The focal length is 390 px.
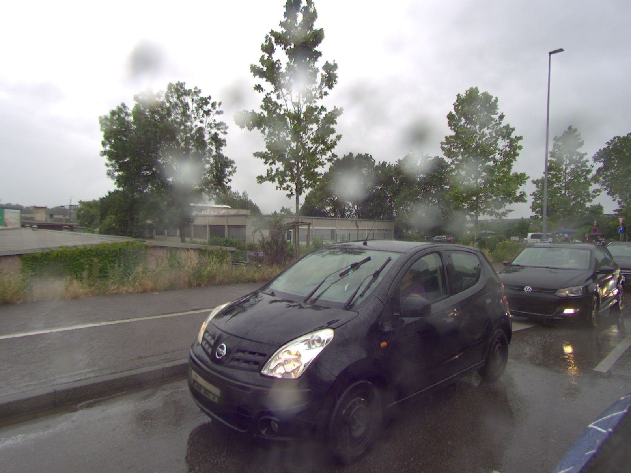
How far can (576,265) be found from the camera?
7.59m

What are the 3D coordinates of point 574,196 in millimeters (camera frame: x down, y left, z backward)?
(-2624, -17701, -28276)

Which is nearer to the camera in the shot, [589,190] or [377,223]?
[589,190]

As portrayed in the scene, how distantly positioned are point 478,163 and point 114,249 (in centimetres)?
1899

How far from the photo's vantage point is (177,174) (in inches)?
1321

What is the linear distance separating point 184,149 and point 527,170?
2899 centimetres

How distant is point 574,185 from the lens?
28.2 metres

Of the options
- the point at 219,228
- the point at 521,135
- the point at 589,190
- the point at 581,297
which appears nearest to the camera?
the point at 581,297

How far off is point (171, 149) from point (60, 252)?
22.7 meters

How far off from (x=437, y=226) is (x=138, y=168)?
49086 millimetres

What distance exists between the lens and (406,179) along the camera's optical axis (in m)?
67.1

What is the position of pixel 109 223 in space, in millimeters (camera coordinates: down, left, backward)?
(-1811, 29619, -54276)

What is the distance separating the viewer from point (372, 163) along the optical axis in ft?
242

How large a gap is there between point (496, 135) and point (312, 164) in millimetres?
13294

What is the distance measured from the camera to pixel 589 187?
28.2 m

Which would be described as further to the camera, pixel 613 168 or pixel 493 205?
pixel 613 168

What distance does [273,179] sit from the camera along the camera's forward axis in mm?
12112

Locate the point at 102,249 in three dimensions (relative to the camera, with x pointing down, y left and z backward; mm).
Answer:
(578, 9976, -17657)

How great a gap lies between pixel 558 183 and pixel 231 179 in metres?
27.3

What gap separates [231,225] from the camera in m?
49.2

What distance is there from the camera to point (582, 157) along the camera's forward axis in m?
28.5

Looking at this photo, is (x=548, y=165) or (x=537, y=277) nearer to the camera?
(x=537, y=277)

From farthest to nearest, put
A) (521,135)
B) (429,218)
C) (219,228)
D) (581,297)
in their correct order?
(429,218) → (219,228) → (521,135) → (581,297)
